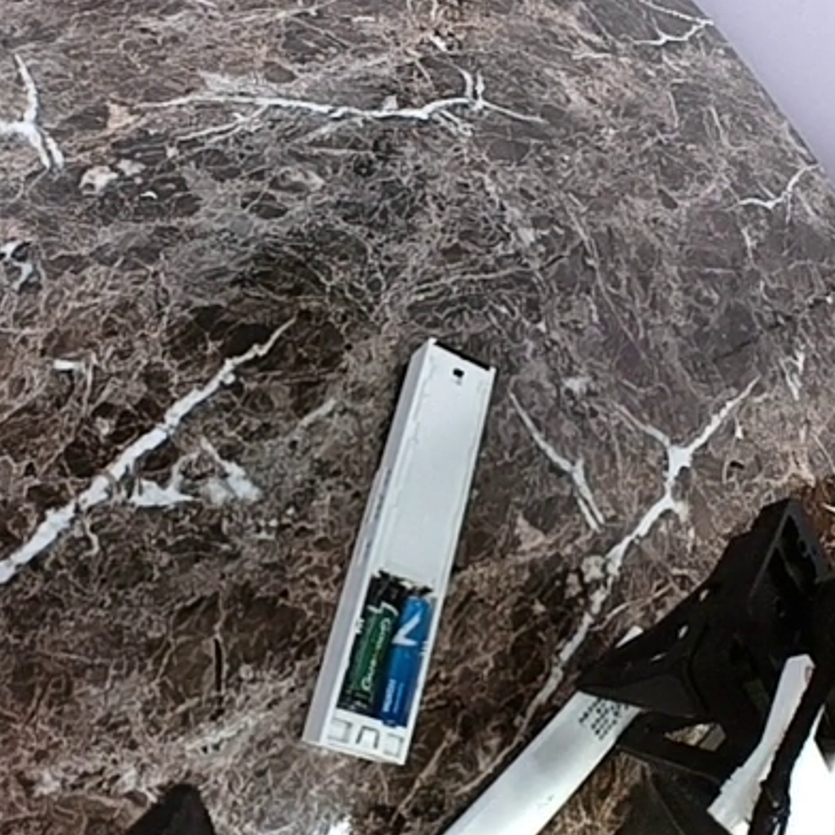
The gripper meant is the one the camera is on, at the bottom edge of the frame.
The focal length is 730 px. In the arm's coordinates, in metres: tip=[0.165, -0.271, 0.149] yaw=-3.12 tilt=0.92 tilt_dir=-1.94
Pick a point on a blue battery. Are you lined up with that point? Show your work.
Blue battery: pixel (412, 635)
Going straight down, the gripper lands at: (221, 765)
Offset right in the picture ≈ 0.055 m
Offset up in the picture ≈ 0.043 m
Picture right, in the arm's axes = (cos(yaw), sin(yaw)) = (cos(-3.12), sin(-3.12)) = (-1.000, -0.022)
Picture up, in the arm's axes = (-sin(yaw), cos(yaw)) = (0.022, -1.000)
Move = offset right × picture right + offset up × picture up = 0.055 × (-1.000, -0.022) + 0.043 × (0.022, -1.000) = (-0.054, -0.044) m
New position = tip + move = (0.165, -0.271) + (-0.054, -0.044) = (0.111, -0.315) m
Distance to move = √((-0.054)² + (-0.044)²) = 0.070 m
Lined up (within 0.02 m)? 0.070 ≥ 0.02, so no
